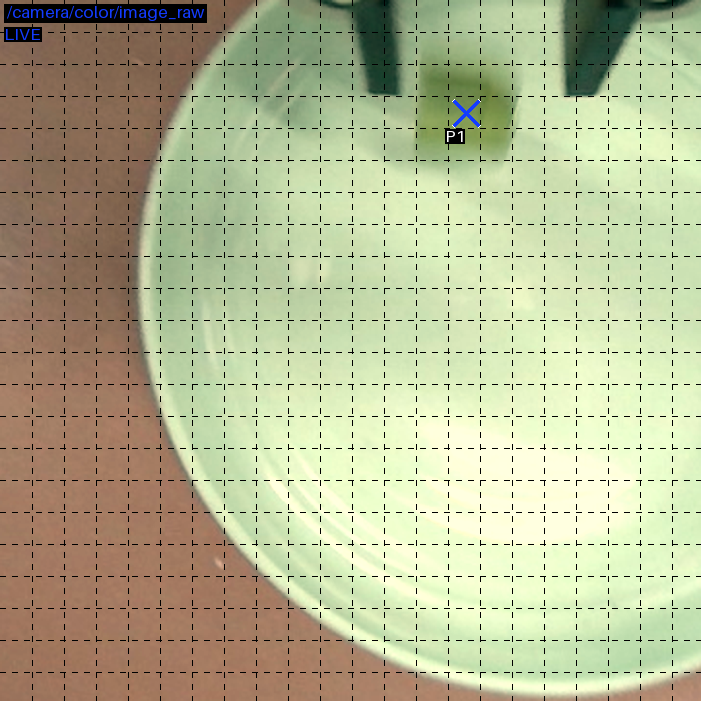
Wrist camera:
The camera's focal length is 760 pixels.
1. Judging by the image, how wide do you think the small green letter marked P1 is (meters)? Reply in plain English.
It measures about 0.026 metres.
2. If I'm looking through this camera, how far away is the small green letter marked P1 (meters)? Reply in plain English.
The small green letter marked P1 sits about 0.204 metres away.
